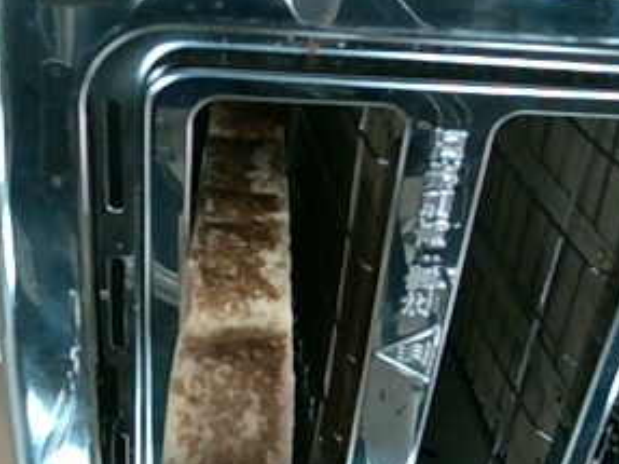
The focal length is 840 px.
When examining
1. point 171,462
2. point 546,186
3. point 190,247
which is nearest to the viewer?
point 171,462

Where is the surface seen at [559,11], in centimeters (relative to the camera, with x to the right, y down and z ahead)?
(4.0, -3.5, 13.2)

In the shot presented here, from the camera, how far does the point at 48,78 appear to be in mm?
128

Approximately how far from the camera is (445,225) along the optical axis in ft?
0.50

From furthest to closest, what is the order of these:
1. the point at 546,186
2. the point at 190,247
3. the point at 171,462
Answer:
the point at 546,186 → the point at 190,247 → the point at 171,462

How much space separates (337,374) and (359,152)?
0.05 meters

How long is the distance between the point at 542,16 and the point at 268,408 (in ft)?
0.25

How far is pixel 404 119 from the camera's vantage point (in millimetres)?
141

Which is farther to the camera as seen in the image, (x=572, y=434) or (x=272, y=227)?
(x=572, y=434)

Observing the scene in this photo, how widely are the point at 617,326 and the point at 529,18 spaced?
0.250 ft

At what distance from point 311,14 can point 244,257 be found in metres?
0.05

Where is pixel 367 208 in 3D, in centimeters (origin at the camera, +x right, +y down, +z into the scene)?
(1.1, -0.4, 15.6)

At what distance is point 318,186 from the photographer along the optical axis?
0.18m

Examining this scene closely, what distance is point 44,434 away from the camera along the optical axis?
6.51 inches

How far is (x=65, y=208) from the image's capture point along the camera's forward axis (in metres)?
0.14

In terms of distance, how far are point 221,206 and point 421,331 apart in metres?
0.05

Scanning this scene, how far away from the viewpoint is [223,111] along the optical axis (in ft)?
0.60

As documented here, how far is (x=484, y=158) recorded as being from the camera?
5.78 inches

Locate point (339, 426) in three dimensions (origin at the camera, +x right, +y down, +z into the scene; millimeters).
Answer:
(7, 42, 183)

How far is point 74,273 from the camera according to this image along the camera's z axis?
0.481ft

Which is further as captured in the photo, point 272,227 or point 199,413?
point 272,227

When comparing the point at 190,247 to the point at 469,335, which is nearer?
the point at 190,247

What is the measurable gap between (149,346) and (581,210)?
92 mm
